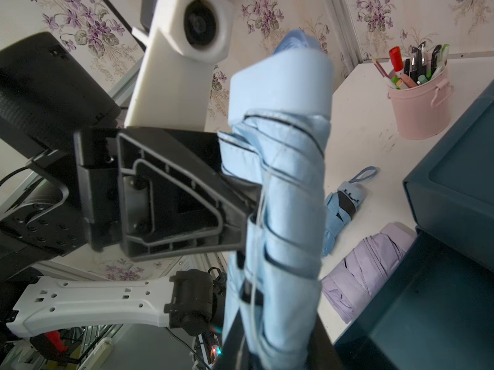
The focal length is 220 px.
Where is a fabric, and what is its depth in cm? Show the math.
Position in the image: (357, 278)
Edges: (331, 305), (405, 232)
Apparent span = √((405 - 331)² + (305 - 232)²) = 104 px
Actual span ≈ 15.2 cm
Distance = focal length × actual span / apparent span = 220 × 15.2 / 104 = 32.2 cm
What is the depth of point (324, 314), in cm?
35.6
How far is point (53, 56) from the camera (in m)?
0.135
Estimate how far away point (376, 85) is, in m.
0.601
